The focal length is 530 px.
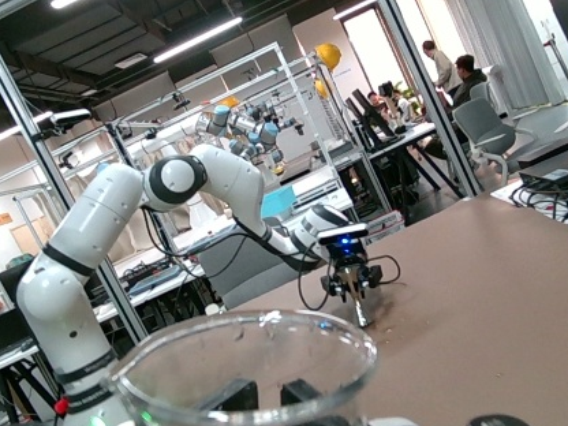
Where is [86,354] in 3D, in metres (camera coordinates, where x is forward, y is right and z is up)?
(1.021, -0.372, -0.266)

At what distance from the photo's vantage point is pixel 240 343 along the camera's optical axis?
0.146 m

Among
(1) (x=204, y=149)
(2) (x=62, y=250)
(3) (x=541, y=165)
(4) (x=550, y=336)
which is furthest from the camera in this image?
(3) (x=541, y=165)

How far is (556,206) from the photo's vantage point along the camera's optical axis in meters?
1.218

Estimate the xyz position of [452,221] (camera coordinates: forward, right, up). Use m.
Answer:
(1.487, 0.481, -0.025)

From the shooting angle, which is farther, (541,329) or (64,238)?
(64,238)

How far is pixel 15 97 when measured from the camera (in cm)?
164.1

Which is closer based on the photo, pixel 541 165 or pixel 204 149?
pixel 204 149

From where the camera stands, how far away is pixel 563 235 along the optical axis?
1046mm

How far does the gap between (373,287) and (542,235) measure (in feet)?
1.242

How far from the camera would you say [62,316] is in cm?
98.3

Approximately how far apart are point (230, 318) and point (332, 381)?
0.033 meters

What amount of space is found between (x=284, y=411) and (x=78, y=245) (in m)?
1.026

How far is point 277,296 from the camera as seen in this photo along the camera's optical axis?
158.7cm

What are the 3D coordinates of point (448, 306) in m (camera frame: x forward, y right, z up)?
(0.999, 0.314, -0.178)

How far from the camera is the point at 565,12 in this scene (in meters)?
1.140

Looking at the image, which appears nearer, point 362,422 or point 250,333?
point 362,422

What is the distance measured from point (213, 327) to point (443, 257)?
3.900 ft

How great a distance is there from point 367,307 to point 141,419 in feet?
3.640

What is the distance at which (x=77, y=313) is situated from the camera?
100.8 cm

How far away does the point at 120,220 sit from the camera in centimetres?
109.4

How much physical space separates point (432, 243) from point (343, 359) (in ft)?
4.294

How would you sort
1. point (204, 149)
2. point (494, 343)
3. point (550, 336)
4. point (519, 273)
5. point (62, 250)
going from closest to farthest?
point (550, 336), point (494, 343), point (519, 273), point (62, 250), point (204, 149)
